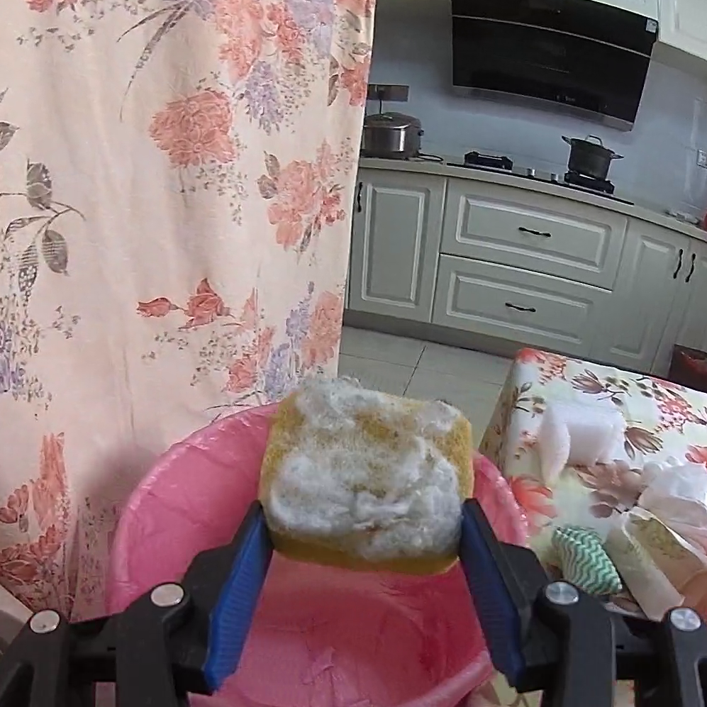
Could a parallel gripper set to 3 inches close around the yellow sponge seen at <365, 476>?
Yes
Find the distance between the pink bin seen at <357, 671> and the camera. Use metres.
0.259 metres
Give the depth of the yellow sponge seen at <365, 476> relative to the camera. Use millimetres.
122 millimetres
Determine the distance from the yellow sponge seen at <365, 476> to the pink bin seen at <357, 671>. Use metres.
0.213 metres
